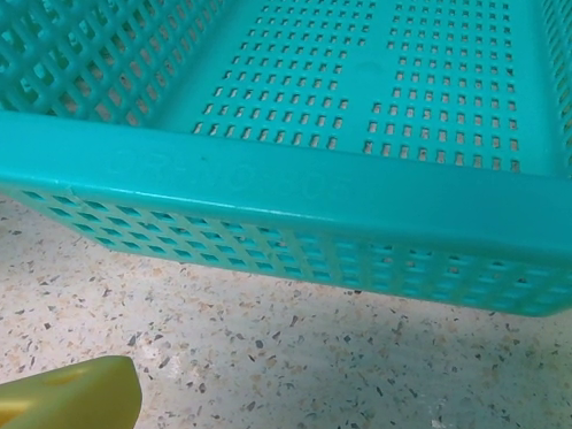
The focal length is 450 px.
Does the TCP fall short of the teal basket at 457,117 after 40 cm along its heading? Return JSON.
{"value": false}

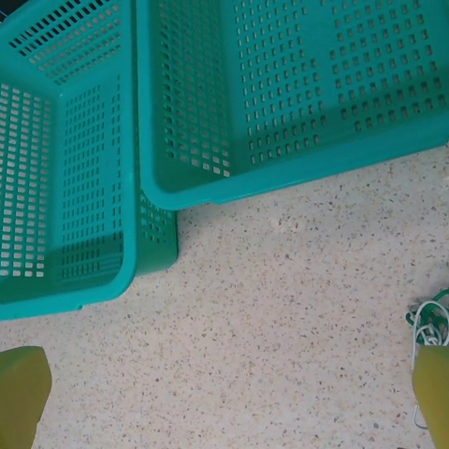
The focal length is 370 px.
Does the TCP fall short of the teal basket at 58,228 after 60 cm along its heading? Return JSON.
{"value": false}

